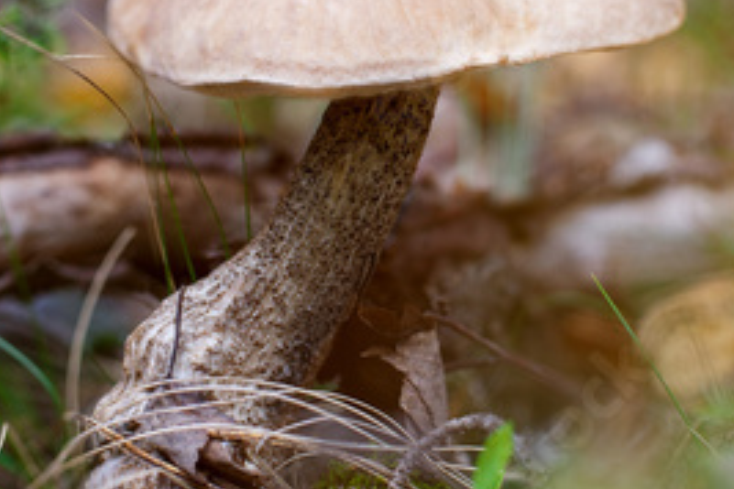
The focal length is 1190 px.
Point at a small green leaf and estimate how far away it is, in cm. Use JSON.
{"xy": [490, 476], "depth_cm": 16.2}
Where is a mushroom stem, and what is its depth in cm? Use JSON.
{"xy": [290, 262], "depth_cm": 19.3}
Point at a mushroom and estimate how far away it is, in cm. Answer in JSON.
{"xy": [367, 39], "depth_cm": 16.0}
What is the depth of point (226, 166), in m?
0.250
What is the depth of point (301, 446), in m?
0.187
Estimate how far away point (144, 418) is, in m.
0.183
